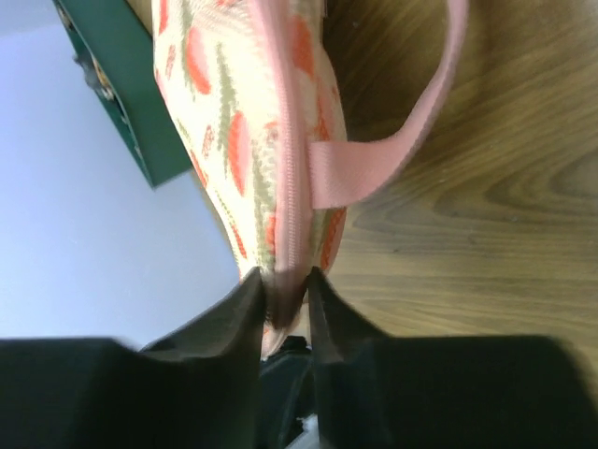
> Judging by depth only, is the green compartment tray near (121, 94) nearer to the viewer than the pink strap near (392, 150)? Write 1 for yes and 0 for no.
0
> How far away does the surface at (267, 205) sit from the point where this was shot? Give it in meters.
Approximately 0.123 meters.
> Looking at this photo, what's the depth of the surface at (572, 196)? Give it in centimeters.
About 13.8 centimeters.
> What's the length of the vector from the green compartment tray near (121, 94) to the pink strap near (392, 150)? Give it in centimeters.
The distance is about 42.1 centimeters.
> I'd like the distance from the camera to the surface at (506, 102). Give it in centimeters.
Somewhere near 14.2 centimeters.
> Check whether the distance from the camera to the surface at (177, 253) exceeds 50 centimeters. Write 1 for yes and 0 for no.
1
